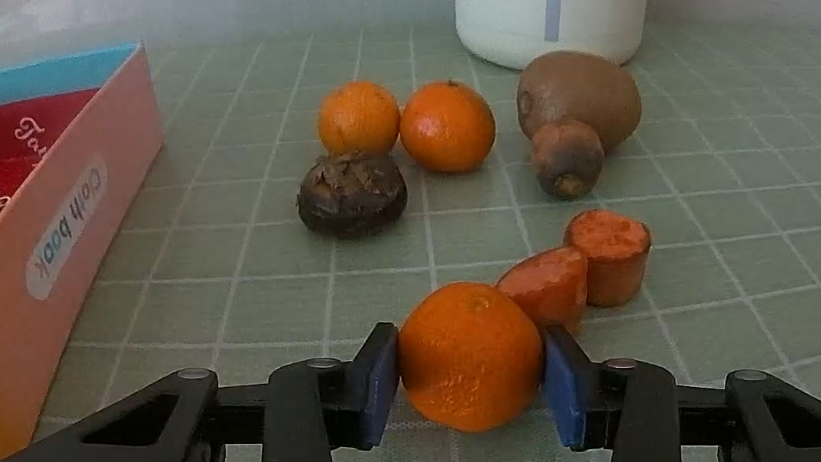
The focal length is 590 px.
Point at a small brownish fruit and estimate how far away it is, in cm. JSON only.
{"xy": [566, 158], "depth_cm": 23.5}
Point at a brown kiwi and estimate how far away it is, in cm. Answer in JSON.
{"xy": [579, 101], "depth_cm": 25.3}
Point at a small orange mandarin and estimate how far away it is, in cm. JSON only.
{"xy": [470, 366], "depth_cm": 12.6}
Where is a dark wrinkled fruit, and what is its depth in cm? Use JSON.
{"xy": [351, 193], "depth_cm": 21.6}
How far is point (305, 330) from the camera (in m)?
0.186
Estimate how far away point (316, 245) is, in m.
0.223
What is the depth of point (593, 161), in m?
0.238
